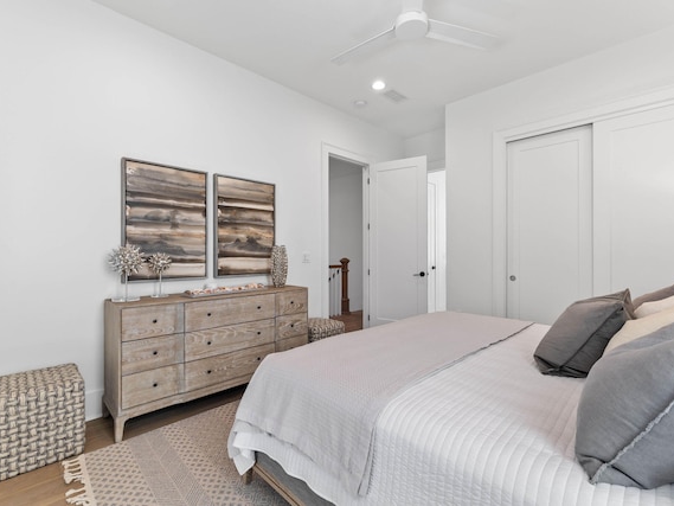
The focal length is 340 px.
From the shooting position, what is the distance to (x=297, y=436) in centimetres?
130

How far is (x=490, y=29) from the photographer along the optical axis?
8.47 feet

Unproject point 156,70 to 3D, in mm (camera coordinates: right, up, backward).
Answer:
(-1374, 1390, -2586)

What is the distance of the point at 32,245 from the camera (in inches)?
80.5

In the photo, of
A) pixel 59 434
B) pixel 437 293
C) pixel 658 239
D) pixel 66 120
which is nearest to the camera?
pixel 59 434

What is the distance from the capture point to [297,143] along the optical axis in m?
3.60

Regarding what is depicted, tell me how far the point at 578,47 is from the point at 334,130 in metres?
2.32

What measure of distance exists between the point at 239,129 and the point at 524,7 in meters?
2.35

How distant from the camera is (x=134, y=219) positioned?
242 cm

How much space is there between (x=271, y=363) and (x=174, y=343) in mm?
1055

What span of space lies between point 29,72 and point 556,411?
10.3ft

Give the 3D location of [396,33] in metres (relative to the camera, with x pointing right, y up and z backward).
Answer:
(0.37, 1.39, -2.18)

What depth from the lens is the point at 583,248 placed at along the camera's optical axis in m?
3.04

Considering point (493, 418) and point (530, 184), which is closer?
point (493, 418)

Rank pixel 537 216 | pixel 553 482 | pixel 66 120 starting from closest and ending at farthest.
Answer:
pixel 553 482, pixel 66 120, pixel 537 216

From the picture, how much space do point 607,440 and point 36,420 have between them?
7.95 feet

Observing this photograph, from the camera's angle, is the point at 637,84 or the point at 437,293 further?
the point at 437,293

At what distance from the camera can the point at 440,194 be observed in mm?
5428

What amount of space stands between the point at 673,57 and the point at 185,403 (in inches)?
176

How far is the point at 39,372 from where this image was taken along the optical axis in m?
2.00

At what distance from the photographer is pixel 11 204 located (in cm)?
198

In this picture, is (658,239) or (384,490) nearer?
(384,490)

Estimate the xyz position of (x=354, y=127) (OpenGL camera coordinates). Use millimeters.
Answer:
(215, 1554, -4247)
